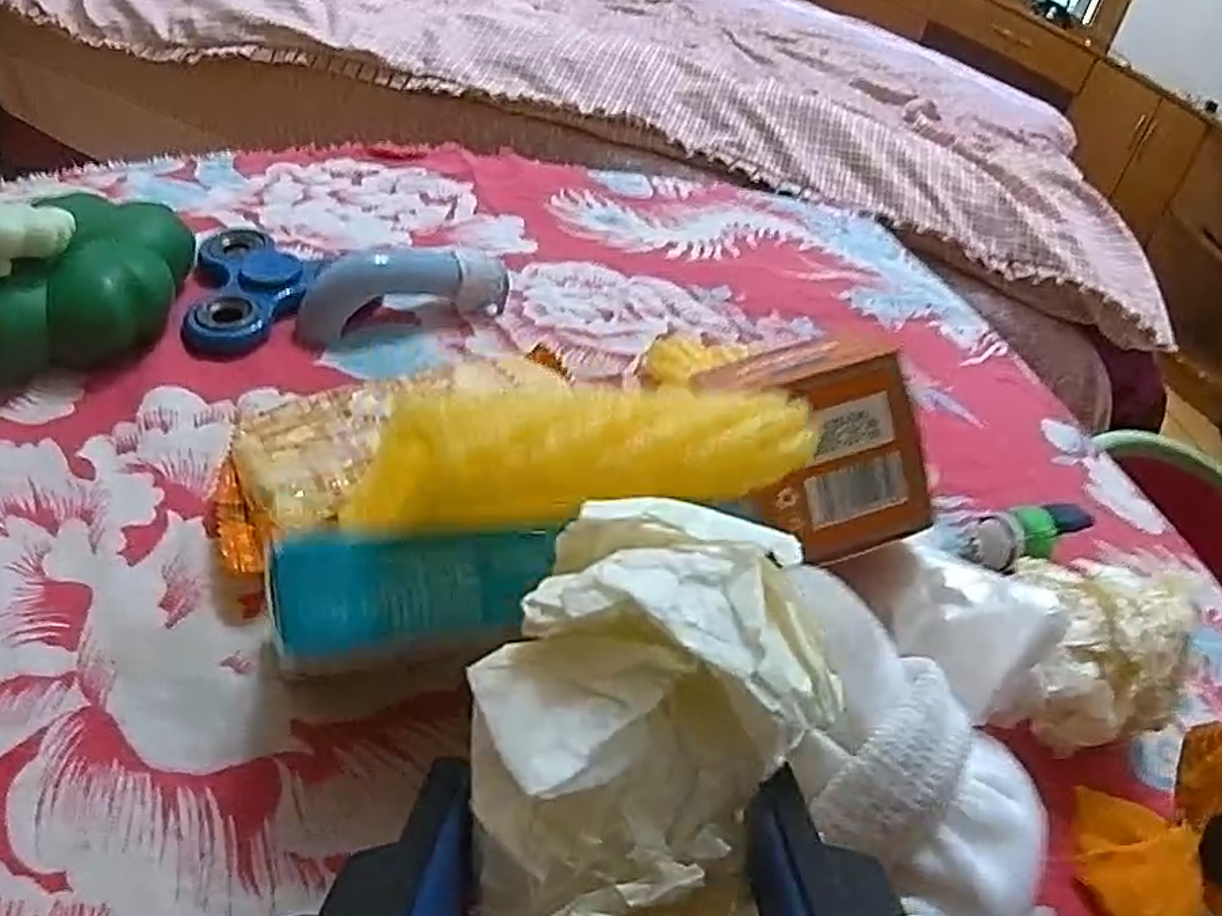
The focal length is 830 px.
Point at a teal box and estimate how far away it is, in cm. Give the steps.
Position in the image: (403, 596)
Endpoints: (412, 537), (415, 657)
Size in pixels = √((415 - 412)² + (657 - 537)²) = 120 px
Real size ≈ 1.9 cm
Depth = focal length · real size / size in pixels = 830 · 1.9 / 120 = 13.1 cm
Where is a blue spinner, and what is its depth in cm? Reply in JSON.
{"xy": [241, 291], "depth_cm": 24.0}
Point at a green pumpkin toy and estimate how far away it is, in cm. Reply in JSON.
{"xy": [58, 284], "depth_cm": 19.2}
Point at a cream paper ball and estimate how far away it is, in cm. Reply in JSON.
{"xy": [634, 758], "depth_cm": 10.6}
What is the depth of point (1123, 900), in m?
0.165
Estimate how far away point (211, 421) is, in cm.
20.7
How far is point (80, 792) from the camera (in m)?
0.132
